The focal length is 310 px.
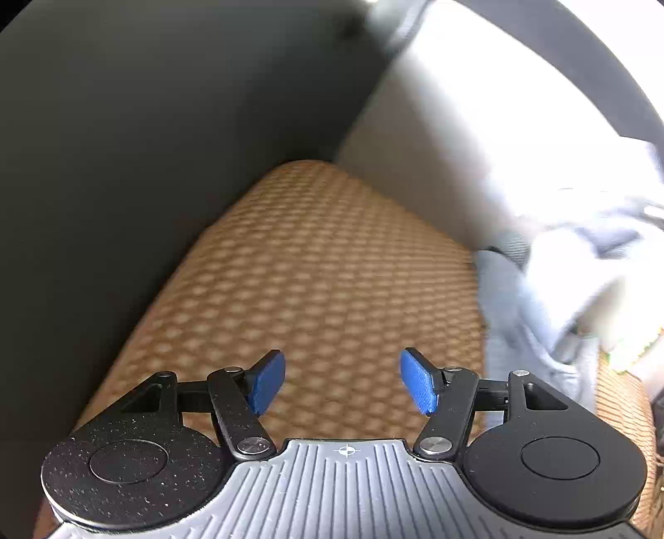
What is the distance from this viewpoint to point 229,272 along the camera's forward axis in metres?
0.24

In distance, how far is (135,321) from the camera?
7.75 inches

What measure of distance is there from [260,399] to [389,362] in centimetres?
18.1

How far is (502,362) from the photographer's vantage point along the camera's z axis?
31.1 cm

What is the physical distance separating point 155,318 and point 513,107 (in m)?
0.53

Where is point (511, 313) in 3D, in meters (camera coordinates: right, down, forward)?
(0.232, 0.045, 0.361)

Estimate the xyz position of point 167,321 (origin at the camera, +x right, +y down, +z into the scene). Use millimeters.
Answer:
(-125, 31, 203)

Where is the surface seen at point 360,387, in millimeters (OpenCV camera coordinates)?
(20, 88, 242)

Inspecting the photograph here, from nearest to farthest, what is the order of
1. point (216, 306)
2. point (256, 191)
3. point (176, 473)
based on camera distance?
point (176, 473) < point (216, 306) < point (256, 191)

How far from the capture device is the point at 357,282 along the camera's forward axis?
29.7 cm

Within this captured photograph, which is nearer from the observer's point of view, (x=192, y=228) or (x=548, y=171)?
(x=192, y=228)

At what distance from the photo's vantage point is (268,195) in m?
0.31

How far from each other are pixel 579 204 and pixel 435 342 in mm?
372

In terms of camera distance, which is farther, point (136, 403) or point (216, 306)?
point (216, 306)

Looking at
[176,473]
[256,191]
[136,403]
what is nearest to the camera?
[176,473]

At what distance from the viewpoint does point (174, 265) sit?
0.755ft

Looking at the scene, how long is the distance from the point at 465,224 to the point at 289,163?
274 millimetres

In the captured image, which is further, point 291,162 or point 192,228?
point 291,162

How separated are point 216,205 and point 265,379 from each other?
19.6 cm

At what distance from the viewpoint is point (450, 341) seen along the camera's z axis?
1.010 ft

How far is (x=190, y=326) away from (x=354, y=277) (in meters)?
0.16

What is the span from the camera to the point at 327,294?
0.27 metres

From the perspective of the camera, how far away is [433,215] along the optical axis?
1.446ft
